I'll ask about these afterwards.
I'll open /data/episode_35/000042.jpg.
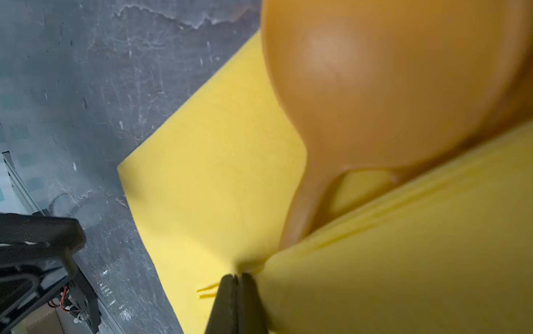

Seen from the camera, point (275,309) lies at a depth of 79 mm.
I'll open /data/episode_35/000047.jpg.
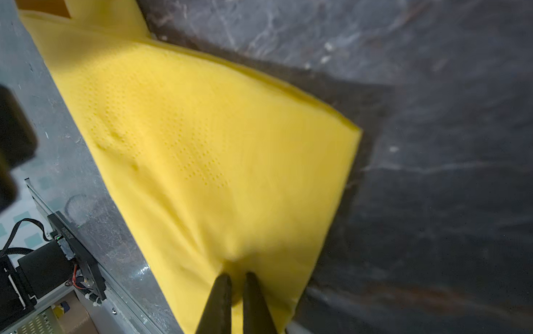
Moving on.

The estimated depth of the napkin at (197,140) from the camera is 73 mm.
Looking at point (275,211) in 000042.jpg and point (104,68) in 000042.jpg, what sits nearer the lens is point (275,211) in 000042.jpg.
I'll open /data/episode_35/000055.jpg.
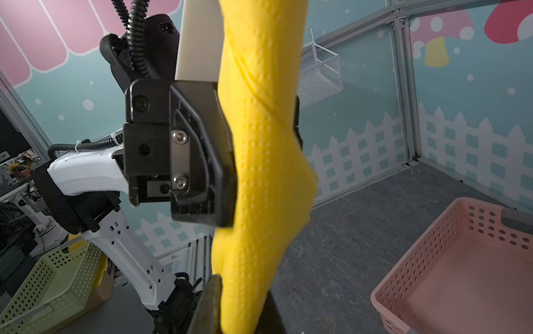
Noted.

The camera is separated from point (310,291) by 568 mm.
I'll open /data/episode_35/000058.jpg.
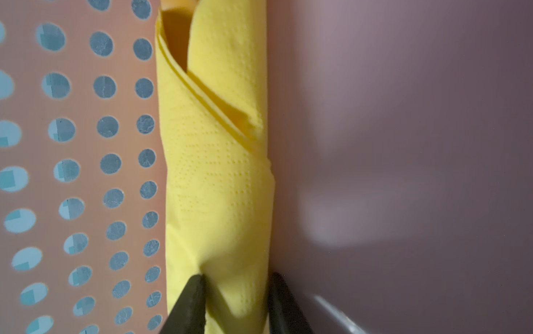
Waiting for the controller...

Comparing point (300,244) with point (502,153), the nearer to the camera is point (502,153).
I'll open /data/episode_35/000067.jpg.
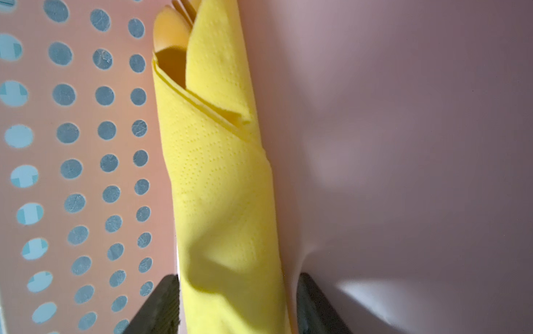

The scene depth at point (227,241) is 89 mm.
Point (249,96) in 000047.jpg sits 60 mm from the camera.
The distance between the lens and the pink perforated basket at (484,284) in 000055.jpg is 484 mm.
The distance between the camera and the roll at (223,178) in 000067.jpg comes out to 84 mm.
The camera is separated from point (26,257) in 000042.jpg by 96 mm.
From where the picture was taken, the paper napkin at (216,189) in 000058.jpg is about 79 mm away.
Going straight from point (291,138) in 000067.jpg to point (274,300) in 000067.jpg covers 57 mm.
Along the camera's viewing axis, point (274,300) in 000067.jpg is 94 mm out.
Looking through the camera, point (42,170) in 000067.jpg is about 90 mm away.
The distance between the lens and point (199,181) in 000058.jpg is 81 mm.
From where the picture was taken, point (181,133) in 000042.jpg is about 93 mm away.
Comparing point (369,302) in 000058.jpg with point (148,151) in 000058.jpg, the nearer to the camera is point (369,302) in 000058.jpg.
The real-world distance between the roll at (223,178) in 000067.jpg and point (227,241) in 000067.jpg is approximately 22 mm.
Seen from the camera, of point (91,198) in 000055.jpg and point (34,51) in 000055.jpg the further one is point (34,51) in 000055.jpg.
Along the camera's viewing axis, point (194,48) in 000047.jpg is 70 mm out.
